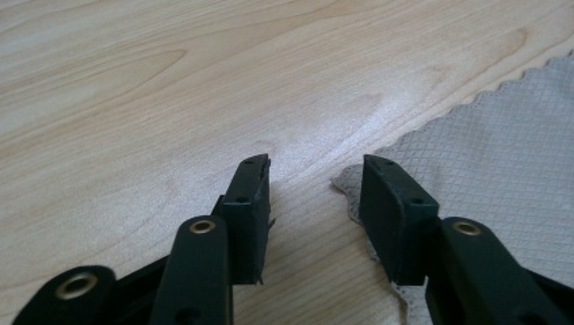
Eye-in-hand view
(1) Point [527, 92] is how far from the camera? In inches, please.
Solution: Estimated at 5.0 in.
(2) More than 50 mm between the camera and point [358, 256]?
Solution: yes
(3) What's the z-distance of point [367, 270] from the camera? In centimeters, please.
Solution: The depth is 10.3 cm.
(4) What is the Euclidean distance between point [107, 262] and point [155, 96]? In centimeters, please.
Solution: Somewhere around 7.0 cm.
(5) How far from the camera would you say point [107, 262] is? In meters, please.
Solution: Close to 0.105 m.
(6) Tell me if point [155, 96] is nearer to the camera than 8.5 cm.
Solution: no
